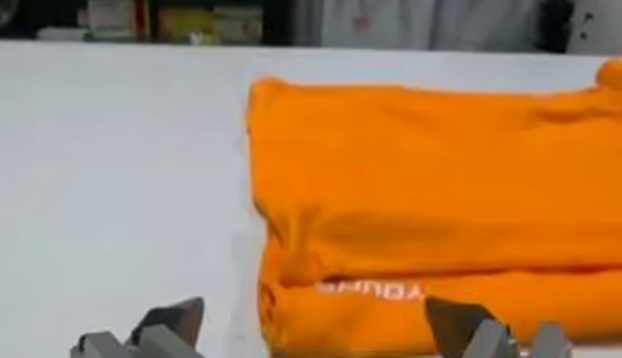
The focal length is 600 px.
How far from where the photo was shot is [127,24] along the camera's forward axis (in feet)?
5.71

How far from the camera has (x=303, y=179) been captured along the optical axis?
367 millimetres

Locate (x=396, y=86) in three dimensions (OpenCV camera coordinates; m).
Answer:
(0.070, -0.077, 0.500)

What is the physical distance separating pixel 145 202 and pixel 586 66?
487 millimetres

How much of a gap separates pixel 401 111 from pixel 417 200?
0.425 ft

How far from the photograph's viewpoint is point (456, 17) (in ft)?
6.32

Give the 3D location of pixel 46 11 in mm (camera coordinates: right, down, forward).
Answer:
(-815, -512, 1798)

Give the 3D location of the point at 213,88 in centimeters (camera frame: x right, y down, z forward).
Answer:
(-8.3, -7.6, 50.2)

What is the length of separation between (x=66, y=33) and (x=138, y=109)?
138.3 centimetres

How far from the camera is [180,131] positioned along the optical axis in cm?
42.2

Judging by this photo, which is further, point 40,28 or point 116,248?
point 40,28

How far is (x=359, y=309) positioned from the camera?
0.26m

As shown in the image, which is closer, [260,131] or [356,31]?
[260,131]

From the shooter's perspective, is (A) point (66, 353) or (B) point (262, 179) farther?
(B) point (262, 179)

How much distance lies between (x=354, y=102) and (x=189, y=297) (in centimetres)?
24.9

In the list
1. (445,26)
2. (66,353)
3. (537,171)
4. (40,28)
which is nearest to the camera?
(66,353)

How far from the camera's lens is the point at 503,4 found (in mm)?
1949

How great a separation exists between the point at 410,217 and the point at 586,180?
137 millimetres

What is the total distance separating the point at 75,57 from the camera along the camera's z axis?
1.811 ft

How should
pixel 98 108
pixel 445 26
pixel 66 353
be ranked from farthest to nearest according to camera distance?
pixel 445 26, pixel 98 108, pixel 66 353

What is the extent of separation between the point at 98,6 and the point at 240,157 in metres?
1.51

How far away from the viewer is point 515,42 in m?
2.00

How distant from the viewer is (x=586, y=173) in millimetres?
399
